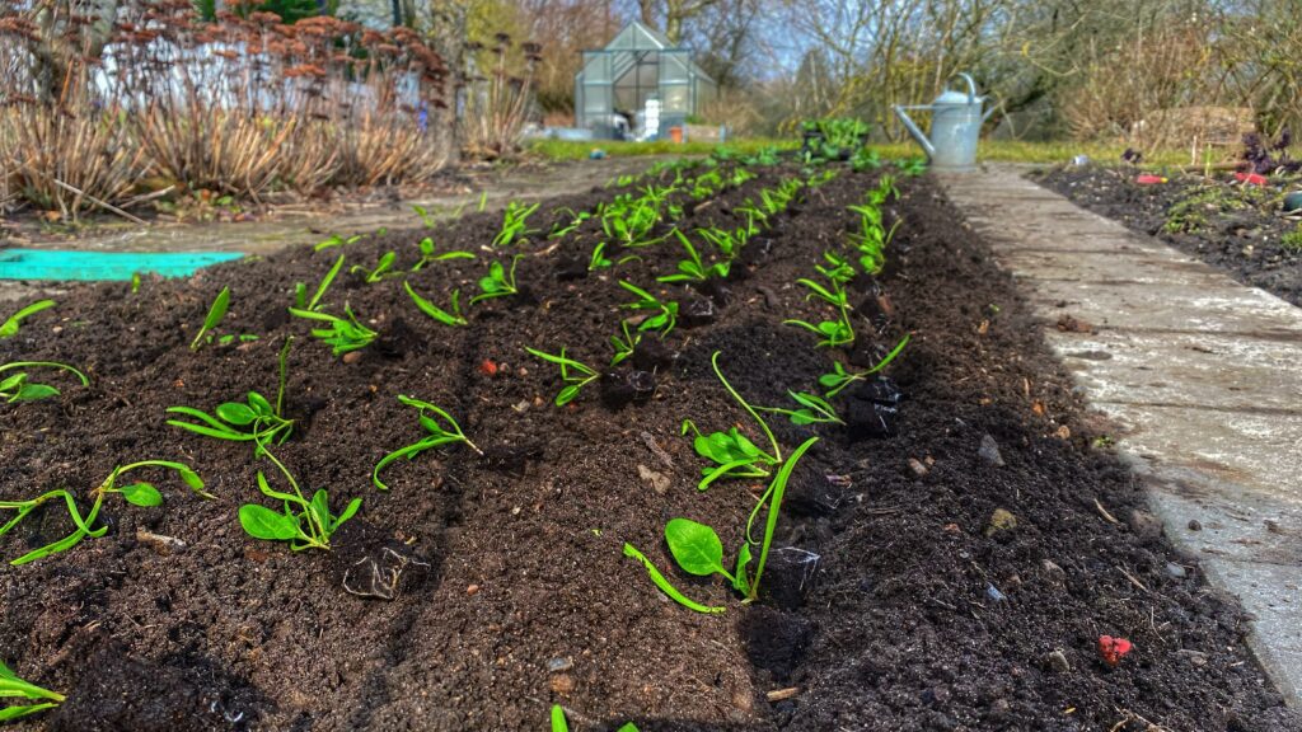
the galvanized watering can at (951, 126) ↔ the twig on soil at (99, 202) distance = 3.32 m
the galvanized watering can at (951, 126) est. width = 0.43 m
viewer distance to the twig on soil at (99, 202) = 2.73 m
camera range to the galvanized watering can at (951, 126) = 4.42 m
